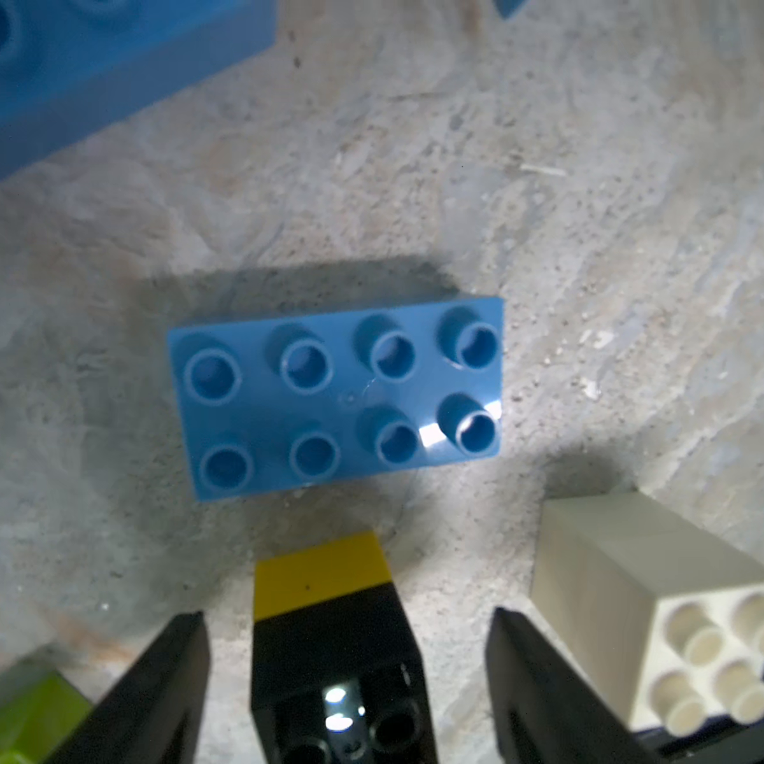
the long blue brick width, estimated (cm)	3.2
the long blue brick len (cm)	6.3
